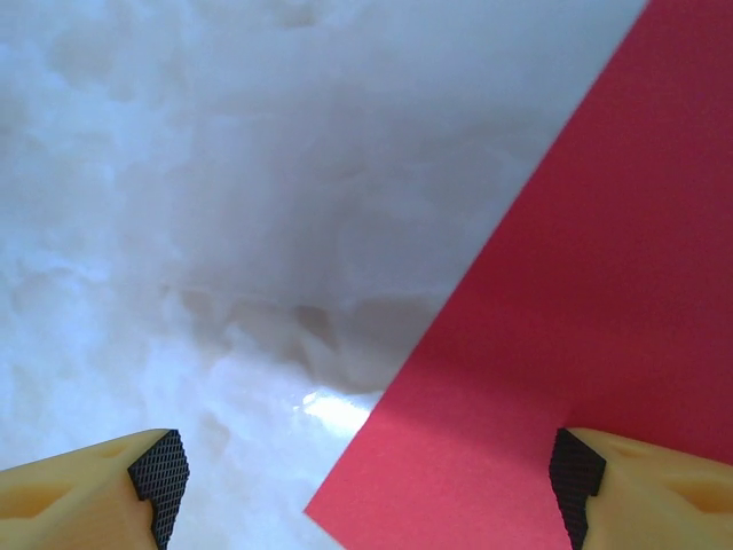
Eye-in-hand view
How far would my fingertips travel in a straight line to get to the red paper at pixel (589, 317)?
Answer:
About 5.2cm straight-line.
